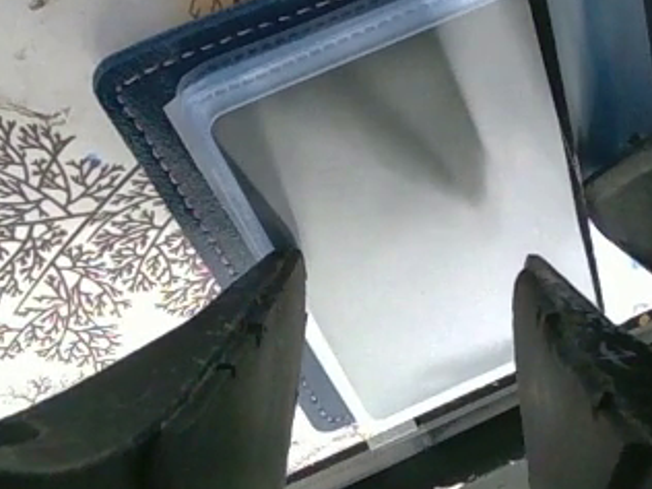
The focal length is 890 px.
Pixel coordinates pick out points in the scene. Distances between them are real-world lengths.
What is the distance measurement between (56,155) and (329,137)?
43 millimetres

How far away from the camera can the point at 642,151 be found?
12.4 cm

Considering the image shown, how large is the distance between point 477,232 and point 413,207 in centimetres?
1.6

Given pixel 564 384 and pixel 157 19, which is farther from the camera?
pixel 157 19

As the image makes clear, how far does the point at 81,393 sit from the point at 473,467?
158 millimetres

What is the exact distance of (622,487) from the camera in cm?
6.5

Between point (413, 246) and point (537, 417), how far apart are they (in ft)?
0.201

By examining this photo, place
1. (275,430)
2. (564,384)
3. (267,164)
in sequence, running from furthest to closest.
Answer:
(267,164)
(275,430)
(564,384)

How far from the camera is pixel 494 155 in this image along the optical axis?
154 mm

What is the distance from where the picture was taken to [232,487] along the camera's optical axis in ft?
0.300

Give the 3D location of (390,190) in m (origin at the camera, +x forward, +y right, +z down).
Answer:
(0.154, 0.012, -0.010)

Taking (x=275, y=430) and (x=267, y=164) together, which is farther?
(x=267, y=164)

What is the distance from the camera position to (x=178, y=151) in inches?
5.40

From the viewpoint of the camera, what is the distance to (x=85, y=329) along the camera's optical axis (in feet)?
0.560

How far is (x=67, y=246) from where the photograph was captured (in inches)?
6.15

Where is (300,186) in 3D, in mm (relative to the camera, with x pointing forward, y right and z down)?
(148, -4, -10)

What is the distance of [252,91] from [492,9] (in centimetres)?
3.8

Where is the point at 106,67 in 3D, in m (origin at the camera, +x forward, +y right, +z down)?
(0.131, -0.032, -0.026)

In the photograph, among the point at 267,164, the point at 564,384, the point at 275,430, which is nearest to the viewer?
the point at 564,384

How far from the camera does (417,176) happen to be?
0.502ft

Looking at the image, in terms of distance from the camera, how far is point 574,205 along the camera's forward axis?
167mm

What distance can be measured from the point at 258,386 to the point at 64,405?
2.4 centimetres
